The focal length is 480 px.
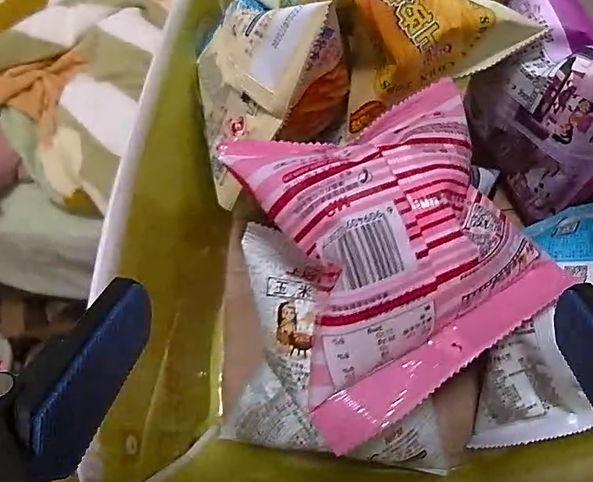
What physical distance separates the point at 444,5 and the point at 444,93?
0.159 feet

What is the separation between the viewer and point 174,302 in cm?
22.2

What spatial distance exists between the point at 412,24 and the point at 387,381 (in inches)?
5.72

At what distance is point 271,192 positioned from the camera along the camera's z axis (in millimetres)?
171

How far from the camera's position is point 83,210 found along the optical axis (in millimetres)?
597

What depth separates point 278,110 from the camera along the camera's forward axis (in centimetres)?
21.5

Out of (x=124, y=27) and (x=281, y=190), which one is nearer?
(x=281, y=190)

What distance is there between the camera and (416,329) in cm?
15.8

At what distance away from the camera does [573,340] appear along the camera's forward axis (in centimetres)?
9.6

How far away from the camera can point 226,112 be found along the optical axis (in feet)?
0.76

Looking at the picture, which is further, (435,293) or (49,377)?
(435,293)

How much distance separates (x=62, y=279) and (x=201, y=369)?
0.57 meters

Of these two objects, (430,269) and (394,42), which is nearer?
(430,269)

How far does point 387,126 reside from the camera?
0.17 meters

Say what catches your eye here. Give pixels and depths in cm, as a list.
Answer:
- purple pack (568, 105): 20.1 cm
- yellow corn pack (403, 3): 18.3 cm
- green box (154, 168): 20.6 cm
- pink striped pack (397, 246): 15.3 cm

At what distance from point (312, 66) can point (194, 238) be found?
0.11 m

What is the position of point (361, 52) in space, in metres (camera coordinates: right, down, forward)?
(0.029, -0.086, 0.206)

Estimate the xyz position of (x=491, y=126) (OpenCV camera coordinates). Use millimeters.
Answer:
(110, -63, 251)
